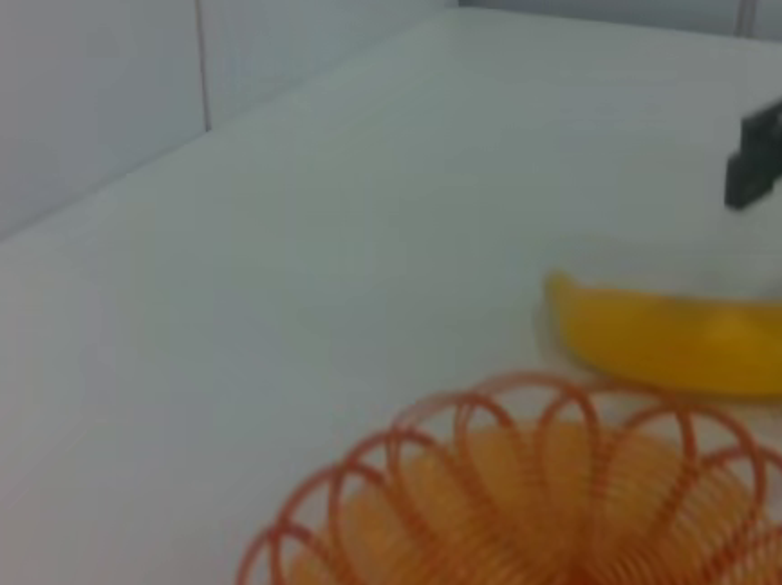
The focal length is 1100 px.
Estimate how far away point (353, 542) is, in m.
0.31
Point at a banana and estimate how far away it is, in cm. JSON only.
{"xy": [667, 342], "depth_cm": 43.3}
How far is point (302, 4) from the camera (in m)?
0.78
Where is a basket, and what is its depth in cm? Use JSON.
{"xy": [486, 549], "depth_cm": 33.0}
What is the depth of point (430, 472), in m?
0.33
